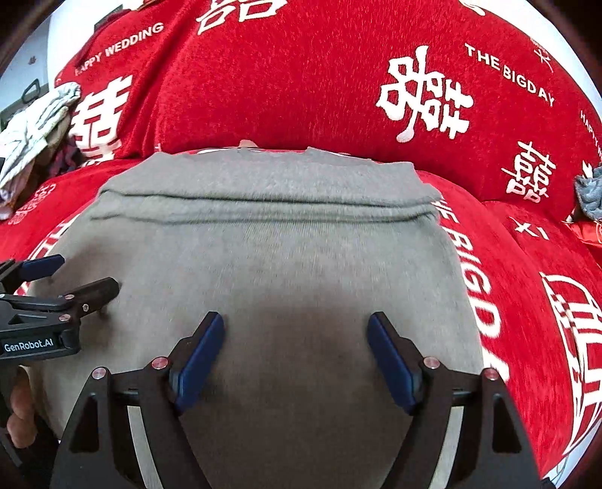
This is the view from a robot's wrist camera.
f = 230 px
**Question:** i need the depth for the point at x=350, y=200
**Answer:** Its depth is about 7.4 in.

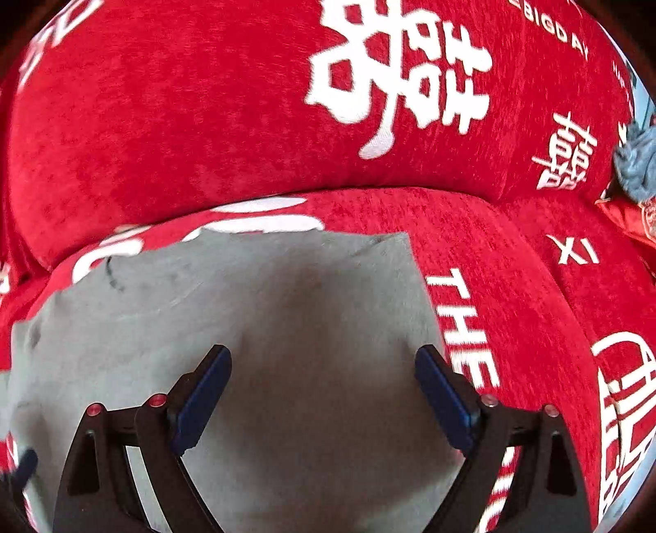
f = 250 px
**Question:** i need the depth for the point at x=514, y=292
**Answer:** Its depth is about 6.8 in.

